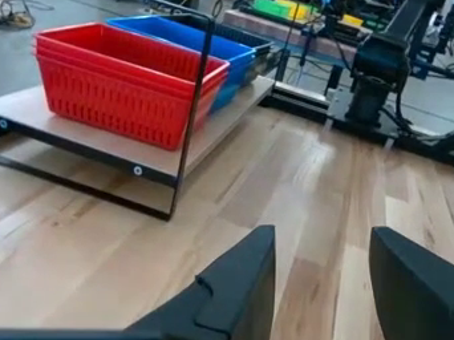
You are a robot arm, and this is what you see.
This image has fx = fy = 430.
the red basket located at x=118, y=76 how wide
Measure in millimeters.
My estimate is 147 mm.

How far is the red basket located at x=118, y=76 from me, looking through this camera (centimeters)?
Depth: 37.3 cm.

